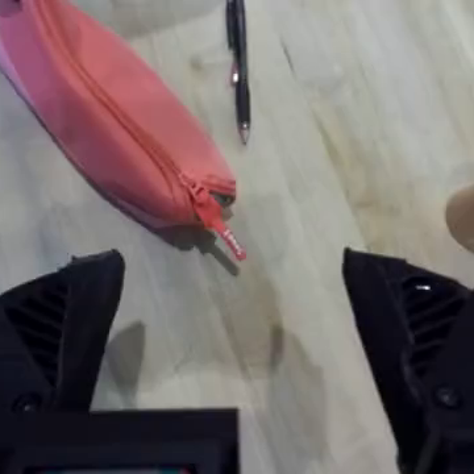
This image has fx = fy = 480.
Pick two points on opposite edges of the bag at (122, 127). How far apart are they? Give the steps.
Physical size ≈ 8.8 cm
Endpoints: (77, 168), (167, 89)
Size in the image = sqrt((167 - 77)^2 + (168 - 89)^2) = 120 px
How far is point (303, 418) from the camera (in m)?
0.369
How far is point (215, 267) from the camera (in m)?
0.381
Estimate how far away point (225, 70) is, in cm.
42.0
